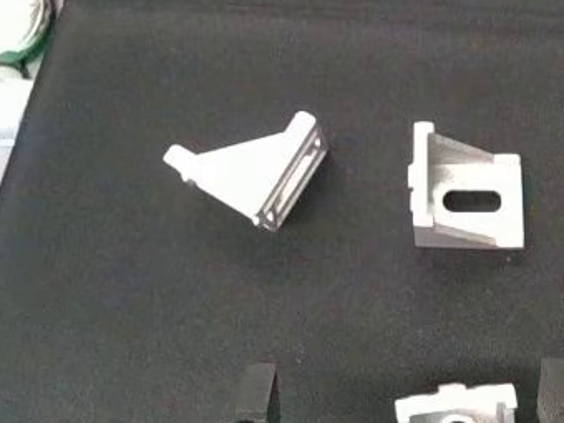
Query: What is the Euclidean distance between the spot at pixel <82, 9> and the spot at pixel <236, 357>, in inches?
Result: Roughly 6.6 in.
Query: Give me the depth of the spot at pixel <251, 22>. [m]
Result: Roughly 0.278 m.
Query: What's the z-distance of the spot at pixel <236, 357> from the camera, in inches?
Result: Roughly 9.7 in.
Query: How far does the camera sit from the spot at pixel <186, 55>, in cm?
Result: Roughly 28.0 cm.
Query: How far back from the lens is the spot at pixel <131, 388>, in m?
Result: Roughly 0.252 m.
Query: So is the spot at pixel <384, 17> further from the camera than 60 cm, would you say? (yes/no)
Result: No.
